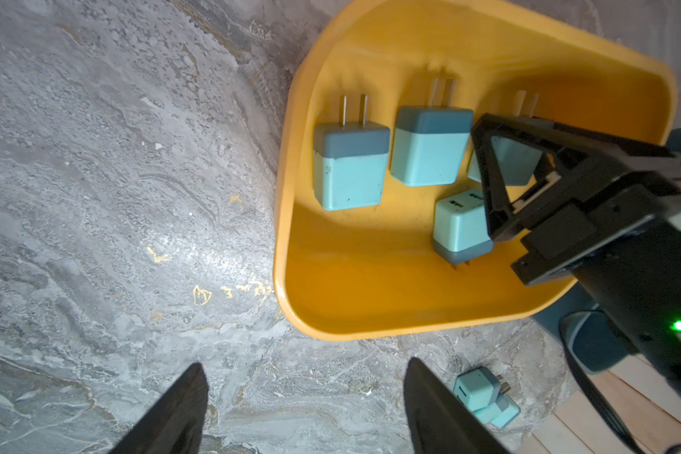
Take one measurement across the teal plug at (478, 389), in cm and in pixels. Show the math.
Actual size: about 4.7 cm
Edge pixels: (464, 374), (491, 403)
Size in the image = sqrt((491 - 464)^2 + (403 - 374)^2) = 40 px
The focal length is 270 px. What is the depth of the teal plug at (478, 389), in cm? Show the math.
Distance from the camera = focal length * actual size / size in the image = 270 * 4.7 / 40 = 31.7 cm
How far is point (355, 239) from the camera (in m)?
0.21
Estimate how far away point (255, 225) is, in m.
0.19
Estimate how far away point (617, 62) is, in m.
0.14
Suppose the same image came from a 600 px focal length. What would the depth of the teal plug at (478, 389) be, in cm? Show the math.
Distance from the camera = focal length * actual size / size in the image = 600 * 4.7 / 40 = 70.5 cm
